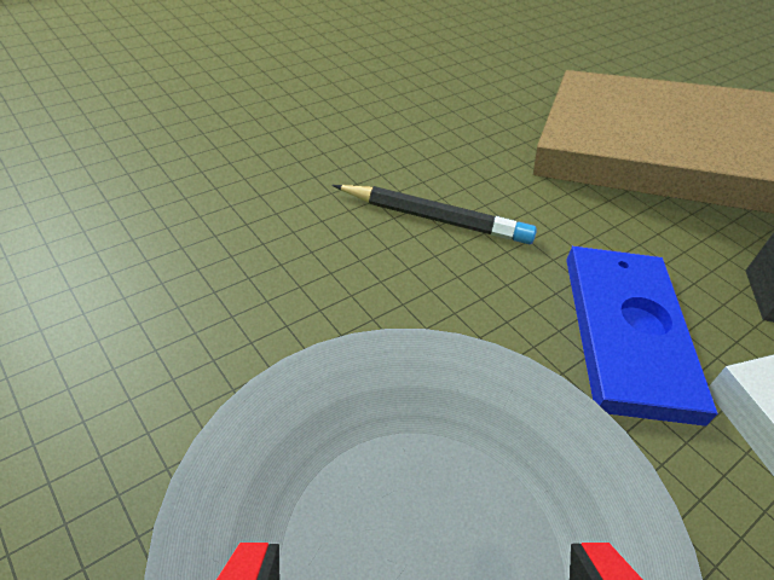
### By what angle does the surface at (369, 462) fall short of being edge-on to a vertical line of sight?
90°

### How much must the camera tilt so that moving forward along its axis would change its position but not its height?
46°

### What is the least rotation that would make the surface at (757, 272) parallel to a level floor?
90°

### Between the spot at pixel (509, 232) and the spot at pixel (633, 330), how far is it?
6.9 cm

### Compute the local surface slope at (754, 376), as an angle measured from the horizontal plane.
0°

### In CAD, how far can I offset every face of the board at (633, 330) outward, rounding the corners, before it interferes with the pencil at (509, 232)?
1.6 cm

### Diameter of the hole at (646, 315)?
2.0 cm

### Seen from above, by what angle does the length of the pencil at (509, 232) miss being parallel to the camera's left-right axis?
15°

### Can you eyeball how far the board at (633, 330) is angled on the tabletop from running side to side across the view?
85°

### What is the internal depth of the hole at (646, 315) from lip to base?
0.7 cm

